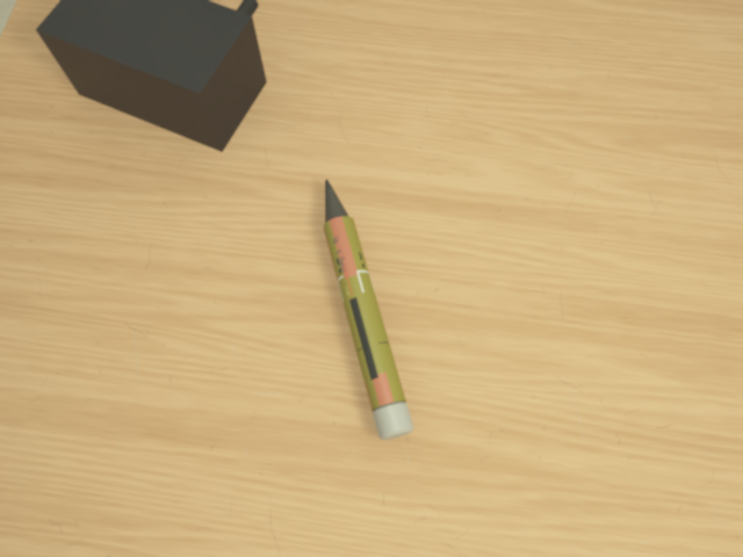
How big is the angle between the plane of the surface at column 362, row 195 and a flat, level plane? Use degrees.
0 deg

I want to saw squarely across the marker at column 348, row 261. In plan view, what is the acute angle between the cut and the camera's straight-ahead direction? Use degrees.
75 deg

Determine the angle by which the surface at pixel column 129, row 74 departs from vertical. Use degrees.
0 deg

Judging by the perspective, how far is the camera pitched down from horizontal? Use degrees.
68 deg

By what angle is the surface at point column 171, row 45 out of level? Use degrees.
0 deg

